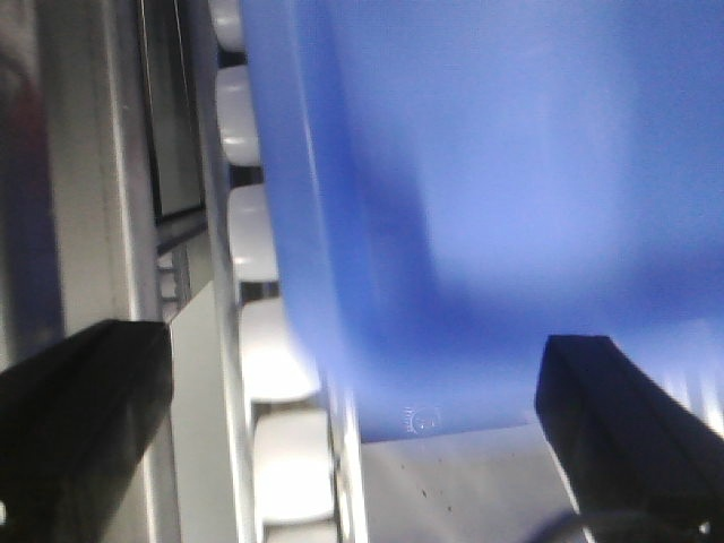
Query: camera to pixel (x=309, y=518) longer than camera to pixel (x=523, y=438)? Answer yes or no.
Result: no
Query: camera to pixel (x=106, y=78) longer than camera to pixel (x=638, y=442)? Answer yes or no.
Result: yes
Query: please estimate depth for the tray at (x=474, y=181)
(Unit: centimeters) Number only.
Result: 21.7
